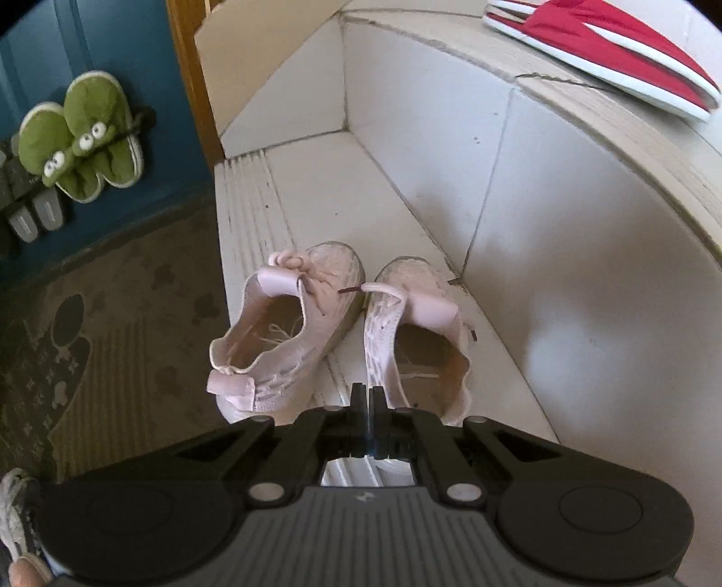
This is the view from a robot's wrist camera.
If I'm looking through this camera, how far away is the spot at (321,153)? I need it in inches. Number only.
15.5
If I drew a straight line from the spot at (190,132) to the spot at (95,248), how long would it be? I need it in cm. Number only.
34.0
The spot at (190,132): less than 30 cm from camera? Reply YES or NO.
NO
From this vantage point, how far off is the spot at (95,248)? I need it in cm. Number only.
57.1
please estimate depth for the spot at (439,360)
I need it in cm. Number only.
18.9
